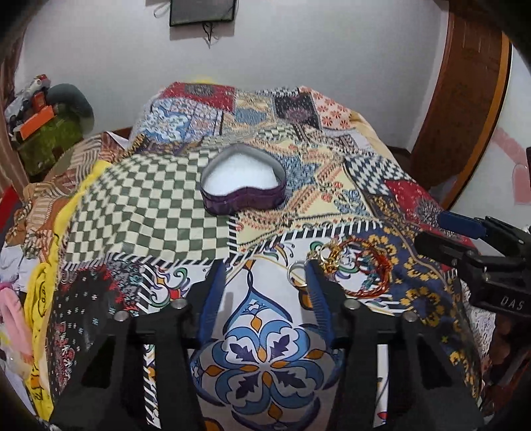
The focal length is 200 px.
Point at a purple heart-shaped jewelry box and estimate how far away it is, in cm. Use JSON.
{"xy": [244, 198], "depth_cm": 22.7}
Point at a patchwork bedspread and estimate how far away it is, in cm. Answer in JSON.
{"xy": [141, 238], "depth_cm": 18.6}
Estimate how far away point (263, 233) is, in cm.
20.4
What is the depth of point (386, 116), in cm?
151.6
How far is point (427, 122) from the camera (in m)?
1.398
